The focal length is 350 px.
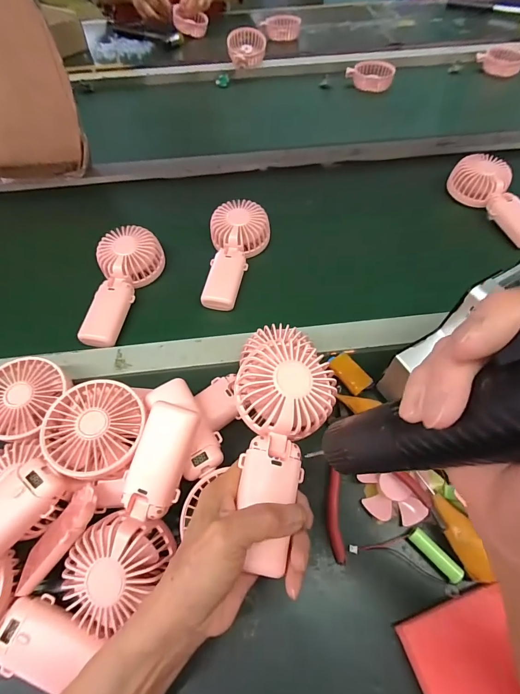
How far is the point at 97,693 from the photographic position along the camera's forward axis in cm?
21.5

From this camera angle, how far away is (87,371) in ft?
1.35

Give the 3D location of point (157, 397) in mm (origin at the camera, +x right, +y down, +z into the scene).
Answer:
(-101, 49, 342)

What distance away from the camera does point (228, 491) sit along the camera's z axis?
0.27m

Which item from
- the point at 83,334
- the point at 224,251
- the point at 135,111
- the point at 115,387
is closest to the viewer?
the point at 115,387

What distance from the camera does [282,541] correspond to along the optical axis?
0.827 feet

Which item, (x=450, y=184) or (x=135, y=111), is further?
(x=135, y=111)

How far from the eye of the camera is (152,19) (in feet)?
2.86

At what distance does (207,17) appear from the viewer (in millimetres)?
883

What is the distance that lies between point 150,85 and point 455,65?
2.325 feet

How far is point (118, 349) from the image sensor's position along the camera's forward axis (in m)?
0.43

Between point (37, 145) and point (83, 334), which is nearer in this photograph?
point (83, 334)

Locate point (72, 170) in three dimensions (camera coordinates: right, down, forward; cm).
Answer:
(-32.4, -30.5, 60.1)

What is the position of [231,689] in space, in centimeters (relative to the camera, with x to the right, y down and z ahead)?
(-2.3, 27.8, 28.3)

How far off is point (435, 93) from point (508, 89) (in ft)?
0.53

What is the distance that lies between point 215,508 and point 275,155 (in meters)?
0.59

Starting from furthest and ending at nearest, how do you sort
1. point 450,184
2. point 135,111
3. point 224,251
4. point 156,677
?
point 135,111 > point 450,184 > point 224,251 > point 156,677

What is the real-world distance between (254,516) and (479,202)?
58.4 centimetres

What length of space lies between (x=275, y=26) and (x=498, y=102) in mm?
572

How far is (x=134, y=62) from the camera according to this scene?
83.4 cm

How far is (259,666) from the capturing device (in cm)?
29.2

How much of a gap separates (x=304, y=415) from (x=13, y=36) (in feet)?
2.05
